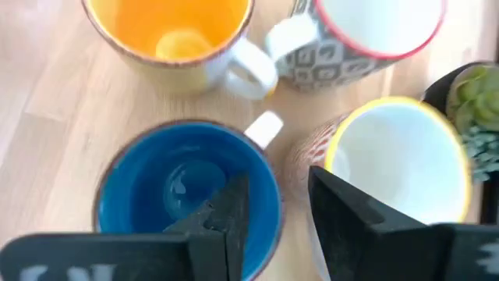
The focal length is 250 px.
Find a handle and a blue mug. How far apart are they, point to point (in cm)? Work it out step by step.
Handle: at (293, 33), depth ≈ 14.6 cm
Blue mug: at (167, 159), depth ≈ 13.1 cm
Offset in the image plane ≈ 10.0 cm
Depth offset = 14.6 - 13.1 = 1.5 cm
Distance = √(offset in the image plane² + depth offset²) = √(10.0² + 1.5²) = 10.1 cm
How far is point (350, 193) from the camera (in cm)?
7.8
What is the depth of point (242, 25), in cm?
12.5
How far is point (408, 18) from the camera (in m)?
0.167
